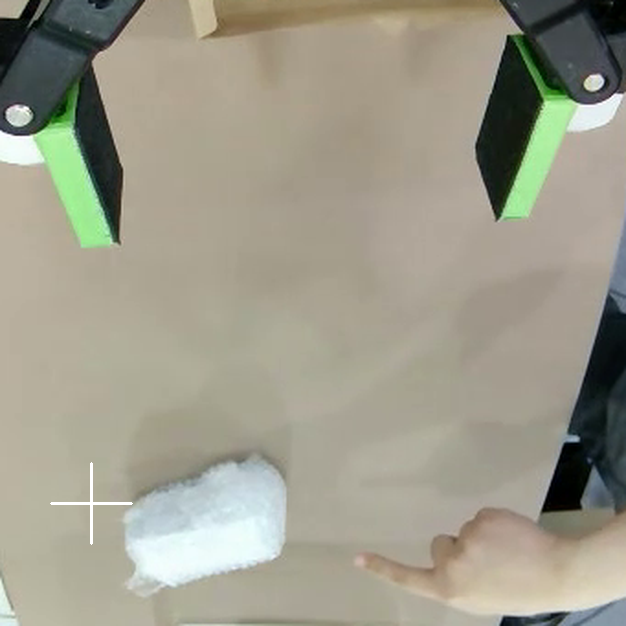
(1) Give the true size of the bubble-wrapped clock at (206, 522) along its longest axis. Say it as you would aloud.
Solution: fifteen centimetres
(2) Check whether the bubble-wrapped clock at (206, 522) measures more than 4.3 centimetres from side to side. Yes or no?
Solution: yes
